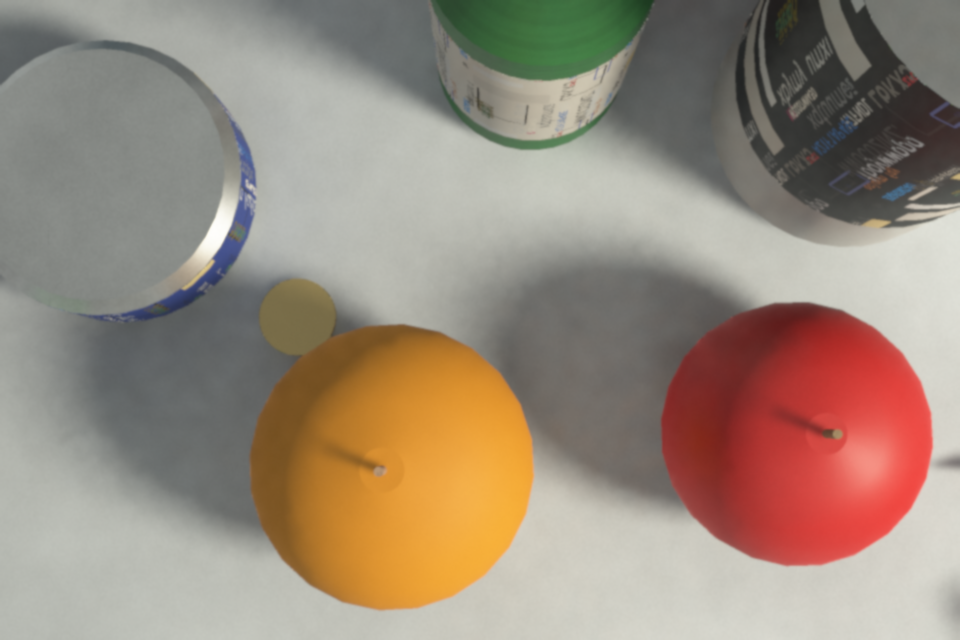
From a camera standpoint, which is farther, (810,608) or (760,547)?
(810,608)

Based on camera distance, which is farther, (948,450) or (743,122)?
(948,450)

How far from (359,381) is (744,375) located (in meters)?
0.10

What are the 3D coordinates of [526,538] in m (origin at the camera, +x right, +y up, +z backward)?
(0.015, -0.070, -0.396)

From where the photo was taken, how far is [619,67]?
13.59 inches

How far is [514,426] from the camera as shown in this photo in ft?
1.13

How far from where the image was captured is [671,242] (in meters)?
0.40

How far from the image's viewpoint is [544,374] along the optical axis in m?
0.40

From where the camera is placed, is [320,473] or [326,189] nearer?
[320,473]

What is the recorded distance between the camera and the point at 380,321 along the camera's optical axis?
402 mm

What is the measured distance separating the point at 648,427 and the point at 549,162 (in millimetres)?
93

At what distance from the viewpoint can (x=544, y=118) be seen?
14.34 inches

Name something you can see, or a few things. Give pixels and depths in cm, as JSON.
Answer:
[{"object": "coin", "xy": [297, 316], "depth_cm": 40.0}]

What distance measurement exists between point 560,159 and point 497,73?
8.5 cm

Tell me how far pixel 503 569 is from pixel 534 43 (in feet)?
0.57

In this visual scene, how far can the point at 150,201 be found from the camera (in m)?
0.37

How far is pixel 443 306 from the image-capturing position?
403 millimetres

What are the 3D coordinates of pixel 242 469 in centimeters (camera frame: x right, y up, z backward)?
(-7.7, -4.8, -39.8)
